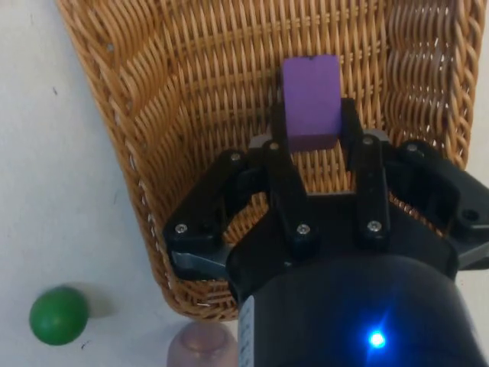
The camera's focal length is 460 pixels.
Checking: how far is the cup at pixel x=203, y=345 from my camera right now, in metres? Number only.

0.419

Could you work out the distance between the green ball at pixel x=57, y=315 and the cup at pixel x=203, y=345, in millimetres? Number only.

129

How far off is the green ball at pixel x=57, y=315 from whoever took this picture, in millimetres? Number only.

361

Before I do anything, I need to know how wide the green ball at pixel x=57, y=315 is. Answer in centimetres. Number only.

4.3

